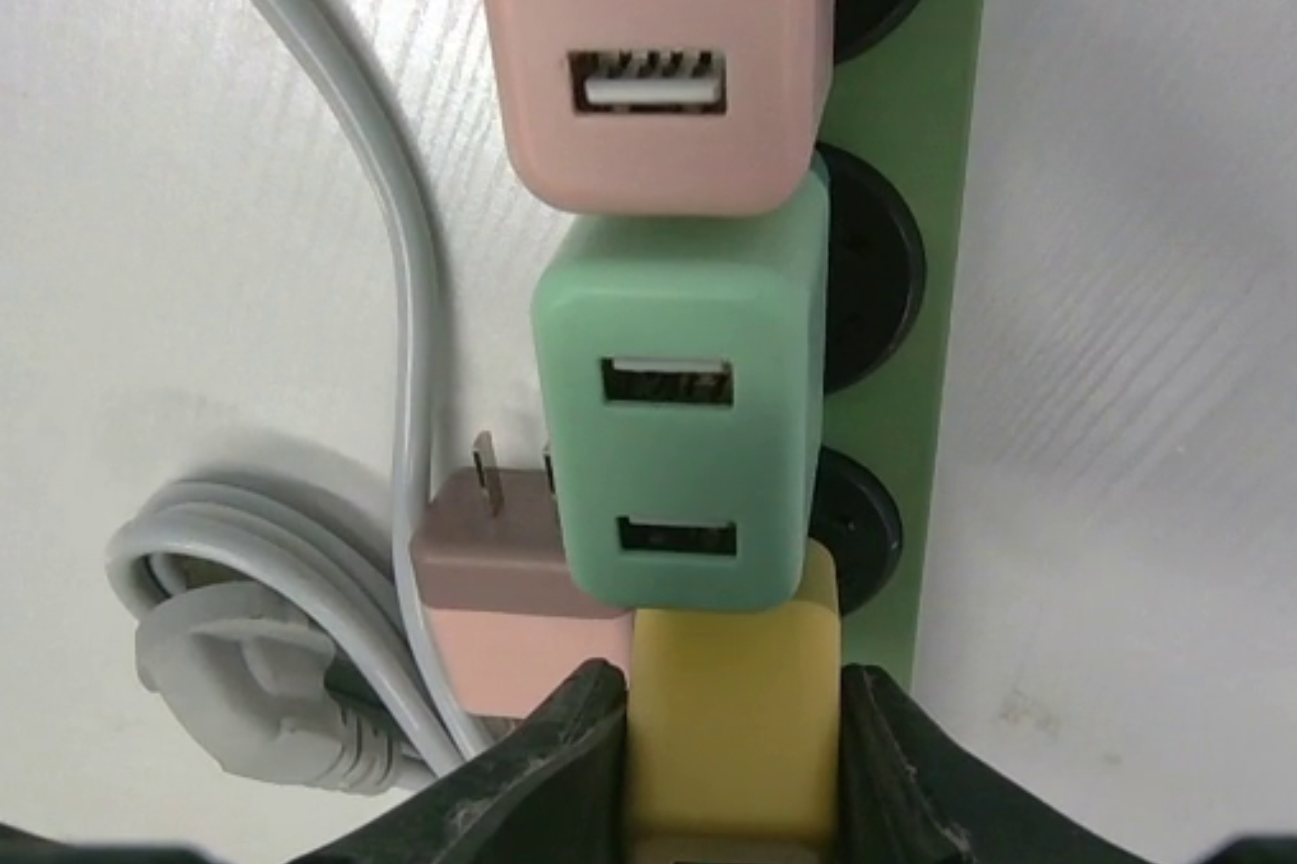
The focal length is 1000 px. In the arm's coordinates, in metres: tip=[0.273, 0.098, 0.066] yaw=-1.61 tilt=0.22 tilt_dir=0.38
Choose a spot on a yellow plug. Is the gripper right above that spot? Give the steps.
Yellow plug: at (737, 689)
Going straight down, the gripper lands at: (733, 665)
Error right in the image ~ 0.003 m
Error up in the image ~ 0.021 m, after correcting for the viewing angle (in raw pixels, the point is below the landing spot)
Image right, in the arm's axes = (cos(yaw), sin(yaw)) = (cos(-1.61), sin(-1.61)) = (-0.039, -0.999)
Image up, in the arm's axes = (-sin(yaw), cos(yaw)) = (0.999, -0.039)
Move = error right * image right + error up * image up = 0.003 * (-0.039, -0.999) + 0.021 * (0.999, -0.039) = (0.021, -0.004) m
Goal = tip + move = (0.273, 0.098) + (0.021, -0.004) = (0.294, 0.094) m
Length of the move = sqrt(0.021**2 + (-0.004)**2) = 0.021 m
Lined up (within 0.02 m)? 0.021 >= 0.02, so no
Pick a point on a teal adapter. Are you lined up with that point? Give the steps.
Teal adapter: at (681, 330)
Going straight down, the gripper lands at: (733, 665)
Error right in the image ~ -0.003 m
Error up in the image ~ 0.065 m
Image right, in the arm's axes = (cos(yaw), sin(yaw)) = (cos(-1.61), sin(-1.61)) = (-0.039, -0.999)
Image up, in the arm's axes = (-sin(yaw), cos(yaw)) = (0.999, -0.039)
Move = error right * image right + error up * image up = -0.003 * (-0.039, -0.999) + 0.065 * (0.999, -0.039) = (0.065, 0.000) m
Goal = tip + move = (0.273, 0.098) + (0.065, 0.000) = (0.338, 0.098) m
Length of the move = sqrt(0.065**2 + 0.000**2) = 0.065 m
Lined up (within 0.02 m)? 0.065 >= 0.02, so no
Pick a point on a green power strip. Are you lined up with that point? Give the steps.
Green power strip: at (900, 100)
Going straight down, the gripper lands at: (733, 665)
Error right in the image ~ 0.018 m
Error up in the image ~ 0.074 m
Image right, in the arm's axes = (cos(yaw), sin(yaw)) = (cos(-1.61), sin(-1.61)) = (-0.039, -0.999)
Image up, in the arm's axes = (-sin(yaw), cos(yaw)) = (0.999, -0.039)
Move = error right * image right + error up * image up = 0.018 * (-0.039, -0.999) + 0.074 * (0.999, -0.039) = (0.073, -0.021) m
Goal = tip + move = (0.273, 0.098) + (0.073, -0.021) = (0.346, 0.077) m
Length of the move = sqrt(0.073**2 + (-0.021)**2) = 0.076 m
Lined up (within 0.02 m)? 0.076 >= 0.02, so no
